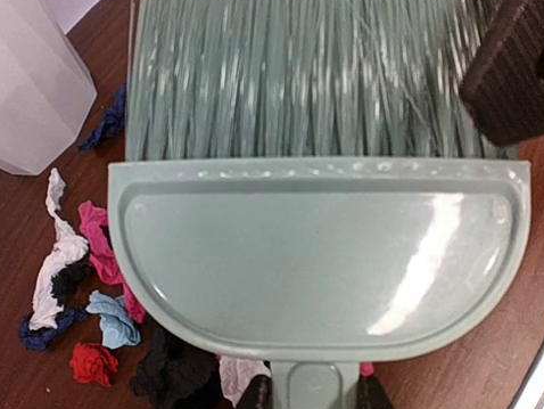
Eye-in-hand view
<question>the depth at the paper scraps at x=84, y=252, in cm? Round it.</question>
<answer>About 31cm.</answer>
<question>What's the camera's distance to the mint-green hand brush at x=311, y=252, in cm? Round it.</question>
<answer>About 9cm.</answer>
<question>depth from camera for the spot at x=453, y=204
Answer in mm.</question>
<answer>About 89mm.</answer>
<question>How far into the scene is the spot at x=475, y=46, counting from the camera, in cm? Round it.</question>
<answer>About 9cm.</answer>
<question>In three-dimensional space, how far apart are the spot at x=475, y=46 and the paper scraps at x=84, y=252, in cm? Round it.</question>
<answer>About 32cm.</answer>
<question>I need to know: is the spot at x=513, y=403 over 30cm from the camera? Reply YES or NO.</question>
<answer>NO.</answer>
